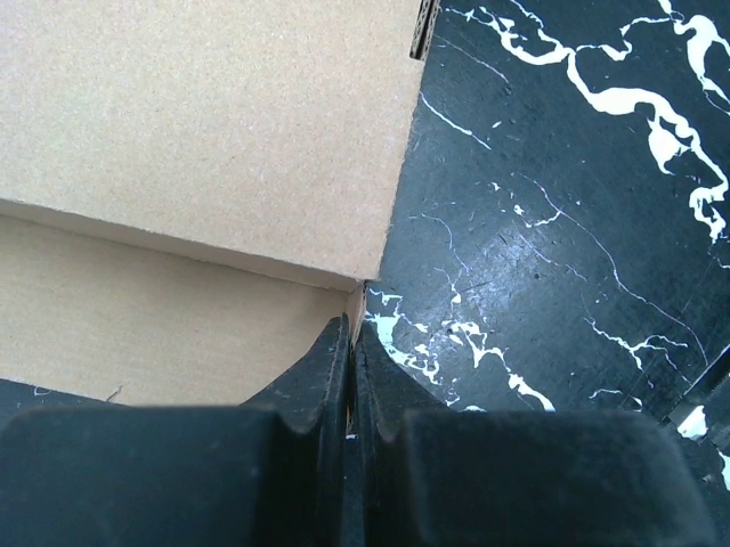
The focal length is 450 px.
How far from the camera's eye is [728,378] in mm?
187

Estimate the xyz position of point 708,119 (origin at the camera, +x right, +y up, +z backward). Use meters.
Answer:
(0.149, 0.067, -0.187)

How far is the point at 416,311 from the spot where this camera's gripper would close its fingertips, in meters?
0.039

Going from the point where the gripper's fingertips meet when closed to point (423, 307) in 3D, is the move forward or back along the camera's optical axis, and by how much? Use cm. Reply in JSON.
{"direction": "forward", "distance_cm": 2.9}

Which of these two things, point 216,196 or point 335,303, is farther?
point 335,303

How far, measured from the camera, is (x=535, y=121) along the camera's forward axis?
183 mm

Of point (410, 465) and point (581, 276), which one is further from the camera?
point (581, 276)

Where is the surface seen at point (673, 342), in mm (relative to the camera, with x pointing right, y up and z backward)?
(131, -27, -183)

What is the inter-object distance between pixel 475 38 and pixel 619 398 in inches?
6.29

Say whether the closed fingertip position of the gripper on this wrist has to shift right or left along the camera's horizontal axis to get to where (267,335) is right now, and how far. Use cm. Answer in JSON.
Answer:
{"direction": "left", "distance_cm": 3.2}

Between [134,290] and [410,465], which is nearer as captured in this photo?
[410,465]

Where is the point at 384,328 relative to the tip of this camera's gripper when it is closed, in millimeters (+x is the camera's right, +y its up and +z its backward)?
(13, -2, -28)

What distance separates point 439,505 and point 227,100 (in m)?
0.110

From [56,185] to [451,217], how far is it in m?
0.133

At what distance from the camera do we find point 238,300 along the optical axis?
16.8 cm

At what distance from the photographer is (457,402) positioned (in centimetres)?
17.7

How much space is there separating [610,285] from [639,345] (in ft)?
0.091

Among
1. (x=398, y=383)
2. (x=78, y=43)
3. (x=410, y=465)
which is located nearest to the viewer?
(x=410, y=465)

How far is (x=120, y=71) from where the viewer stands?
0.112m

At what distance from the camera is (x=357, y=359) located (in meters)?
0.108

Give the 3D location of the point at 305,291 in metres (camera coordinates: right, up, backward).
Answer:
(-0.019, -0.005, -0.169)

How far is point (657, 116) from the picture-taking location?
18.6 cm

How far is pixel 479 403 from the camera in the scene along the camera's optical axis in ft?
0.584

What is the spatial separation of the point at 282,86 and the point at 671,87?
0.171 metres

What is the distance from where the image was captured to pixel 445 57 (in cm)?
18.2

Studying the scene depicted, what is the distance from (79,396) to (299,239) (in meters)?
0.118

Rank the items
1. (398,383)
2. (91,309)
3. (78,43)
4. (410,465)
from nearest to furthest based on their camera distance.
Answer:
(410,465) < (398,383) < (78,43) < (91,309)
